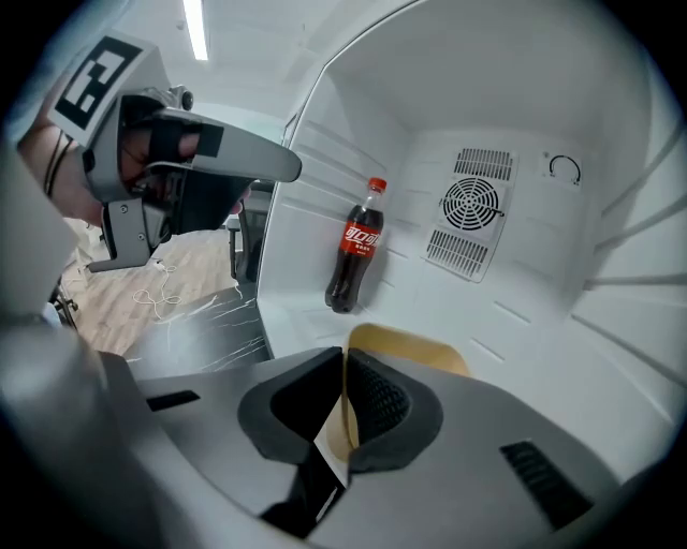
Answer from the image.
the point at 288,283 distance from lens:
0.303 metres
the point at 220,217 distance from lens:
0.121 metres
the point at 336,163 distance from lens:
0.230 metres
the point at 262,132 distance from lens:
2.635 metres
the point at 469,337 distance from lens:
0.202 metres
